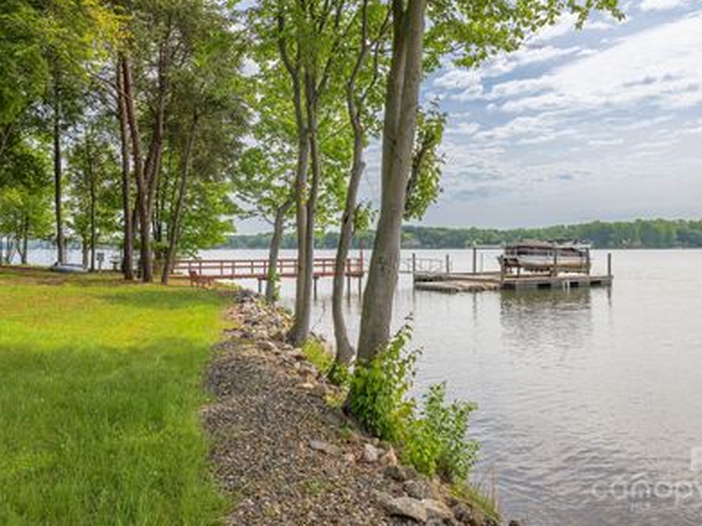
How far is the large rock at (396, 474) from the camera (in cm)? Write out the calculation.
Endpoints: (387, 466), (410, 479)
Physical size ≈ 28.5 cm
Apparent size = √((410 - 387)² + (479 - 466)²) = 26 px
Focal length ≈ 630 px
Distance from the camera = focal length · physical size / apparent size = 630 · 28.5 / 26 = 690.6 cm
